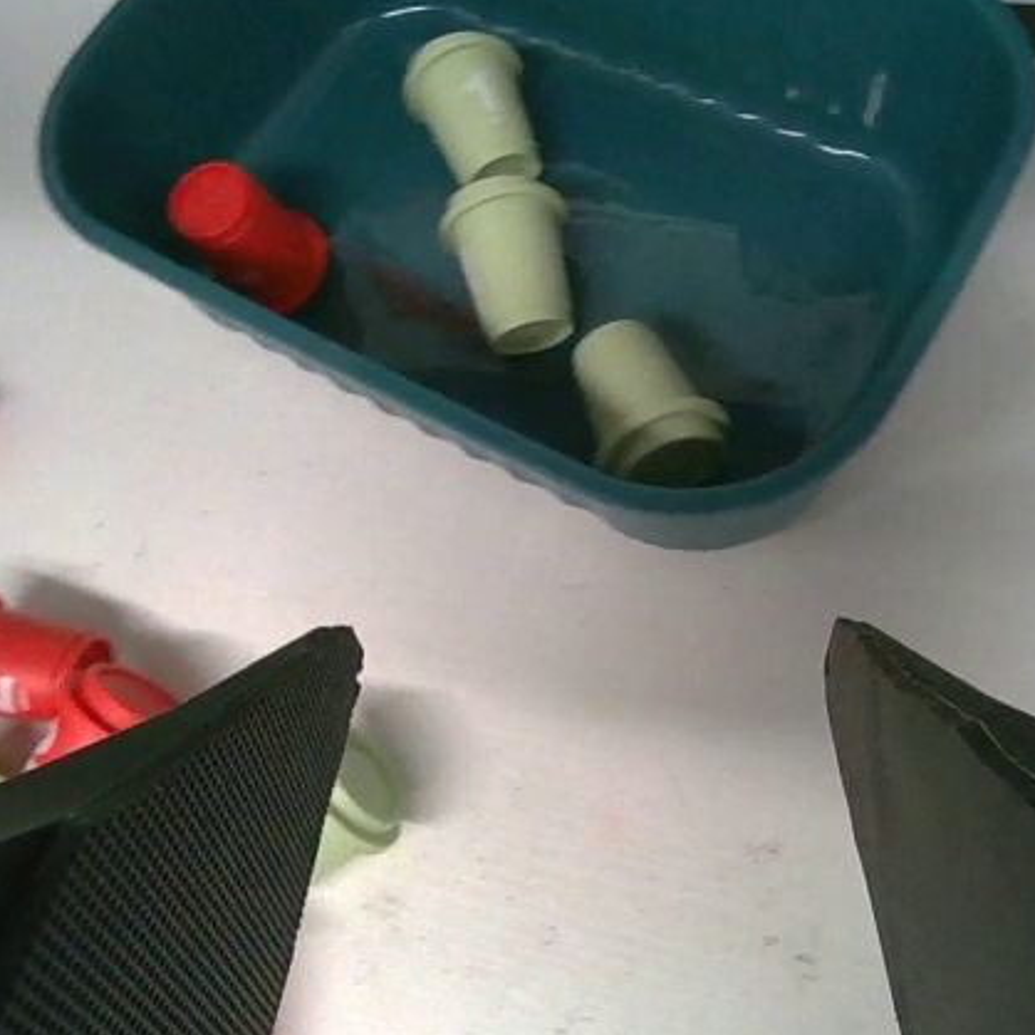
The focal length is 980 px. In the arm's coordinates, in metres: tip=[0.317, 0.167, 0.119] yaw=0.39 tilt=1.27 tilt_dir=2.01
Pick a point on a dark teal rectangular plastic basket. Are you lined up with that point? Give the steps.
Dark teal rectangular plastic basket: at (786, 122)
Spot straight below the gripper: (640, 764)
Error right in the image ≈ 0.051 m
Error up in the image ≈ 0.189 m
Image right, in the arm's axes = (cos(yaw), sin(yaw)) = (cos(0.39), sin(0.39)) = (0.925, 0.380)
Image up, in the arm's axes = (-sin(yaw), cos(yaw)) = (-0.380, 0.925)
Move = error right × image right + error up × image up = 0.051 × (0.925, 0.380) + 0.189 × (-0.380, 0.925) = (-0.025, 0.194) m
Target = tip + move = (0.317, 0.167) + (-0.025, 0.194) = (0.292, 0.361) m
Length of the move = √((-0.025)² + 0.194²) = 0.196 m
Lined up (within 0.02 m)? 0.196 ≥ 0.02, so no
